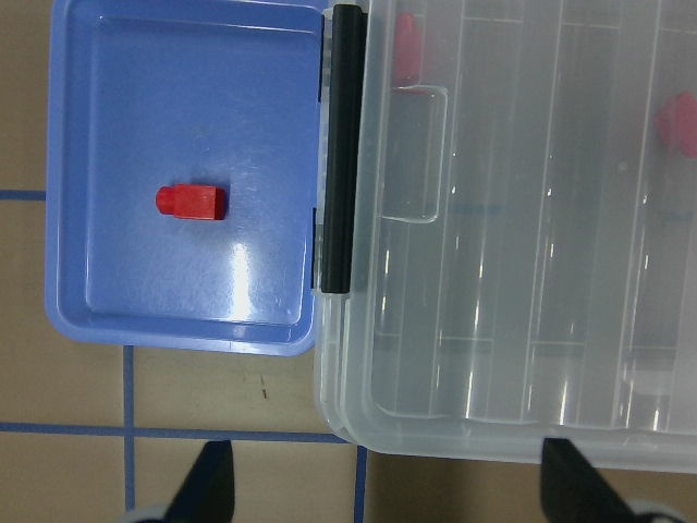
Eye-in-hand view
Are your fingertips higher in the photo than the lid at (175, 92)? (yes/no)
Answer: no
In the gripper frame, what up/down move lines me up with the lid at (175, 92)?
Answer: up by 18.6 cm
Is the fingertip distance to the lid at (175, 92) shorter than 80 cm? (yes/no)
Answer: yes
